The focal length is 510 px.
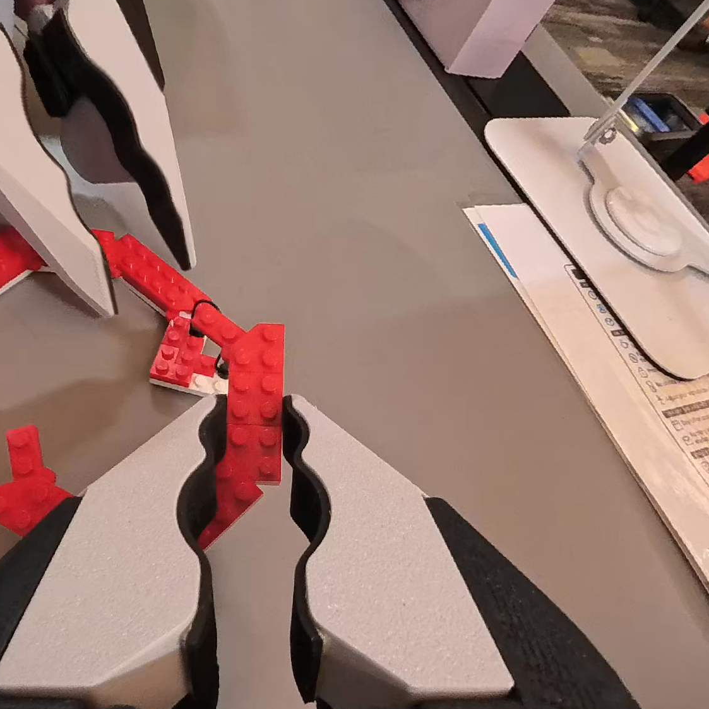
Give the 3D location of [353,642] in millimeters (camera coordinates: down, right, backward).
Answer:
(39, 0, -64)

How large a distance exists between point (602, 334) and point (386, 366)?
0.526ft

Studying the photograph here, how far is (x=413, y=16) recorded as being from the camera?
47.0cm

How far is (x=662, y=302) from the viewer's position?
15.53 inches

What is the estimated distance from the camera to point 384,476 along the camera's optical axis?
10.1 centimetres

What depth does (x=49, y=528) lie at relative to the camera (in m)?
0.076

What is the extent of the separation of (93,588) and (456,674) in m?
0.052

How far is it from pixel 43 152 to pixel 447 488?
204mm

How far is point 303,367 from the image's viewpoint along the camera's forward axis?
23.5cm

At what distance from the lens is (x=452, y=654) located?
0.214ft

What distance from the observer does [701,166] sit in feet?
9.302

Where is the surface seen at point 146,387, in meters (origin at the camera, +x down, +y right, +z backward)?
(0.014, -0.084, -0.193)

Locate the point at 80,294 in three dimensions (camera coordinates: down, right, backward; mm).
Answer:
(-22, -104, -182)

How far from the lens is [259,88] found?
34.0 centimetres

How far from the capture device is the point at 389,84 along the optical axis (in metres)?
0.409
